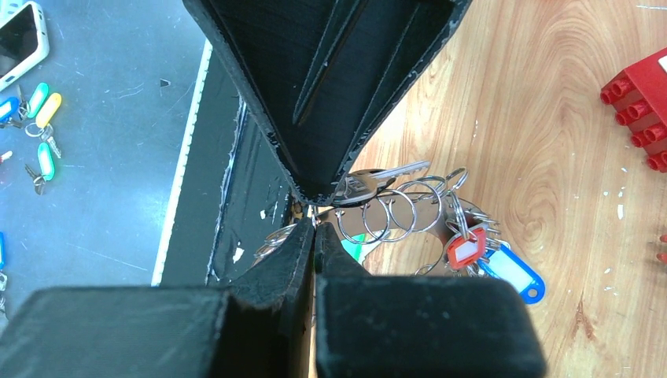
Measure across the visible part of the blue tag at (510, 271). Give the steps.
True size ≈ 4.6 cm
Edge pixels: (487, 252), (541, 298)
Size in pixels = √((541 - 487)² + (298 - 252)²) = 71 px
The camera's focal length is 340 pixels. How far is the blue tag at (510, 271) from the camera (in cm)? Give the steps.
Depth = focal length × true size / size in pixels = 340 × 4.6 / 71 = 22.0 cm
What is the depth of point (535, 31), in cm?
23.8
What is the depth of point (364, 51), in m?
0.094
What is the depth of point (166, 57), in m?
0.356
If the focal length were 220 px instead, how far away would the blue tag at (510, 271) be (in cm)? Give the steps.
Depth = focal length × true size / size in pixels = 220 × 4.6 / 71 = 14.3 cm
